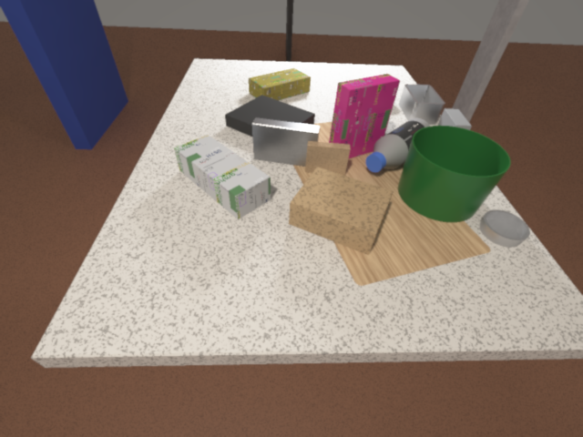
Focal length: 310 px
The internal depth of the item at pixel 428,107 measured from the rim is 4 cm.
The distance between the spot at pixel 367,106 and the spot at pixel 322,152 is 10 cm.
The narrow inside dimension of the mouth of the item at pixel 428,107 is 5 cm.
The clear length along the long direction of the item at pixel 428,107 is 9 cm.
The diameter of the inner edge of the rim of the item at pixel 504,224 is 5 cm.
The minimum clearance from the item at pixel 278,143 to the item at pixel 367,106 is 3 cm.
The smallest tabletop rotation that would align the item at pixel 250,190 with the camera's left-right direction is 45°.
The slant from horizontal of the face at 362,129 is 90°.
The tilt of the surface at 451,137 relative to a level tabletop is 88°.
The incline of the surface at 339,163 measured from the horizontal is 90°.
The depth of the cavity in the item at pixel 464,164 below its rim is 8 cm.
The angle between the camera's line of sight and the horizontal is 45°.
